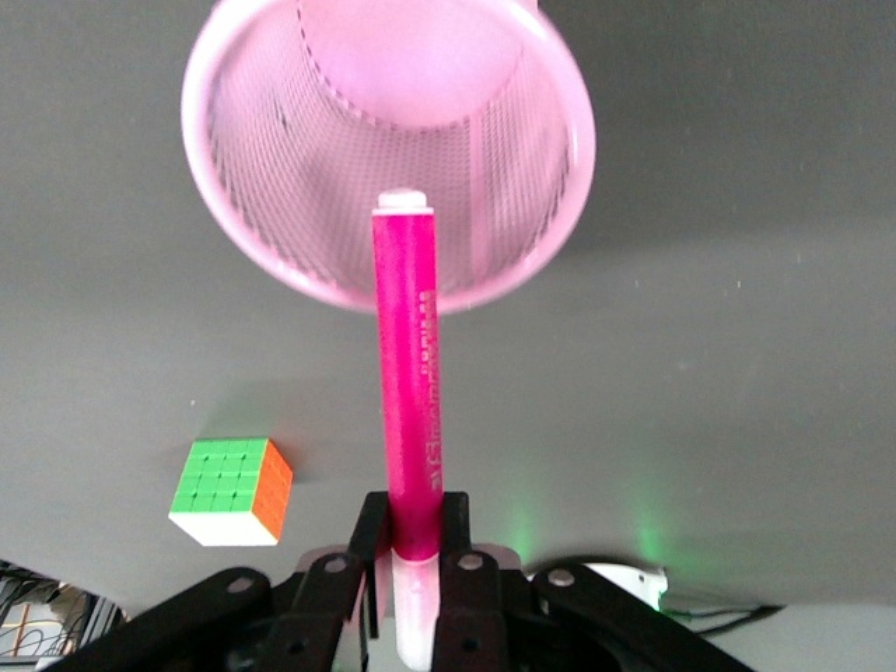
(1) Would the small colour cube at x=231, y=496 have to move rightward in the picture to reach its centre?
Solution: yes
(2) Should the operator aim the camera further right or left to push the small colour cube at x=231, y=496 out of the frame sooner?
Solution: right
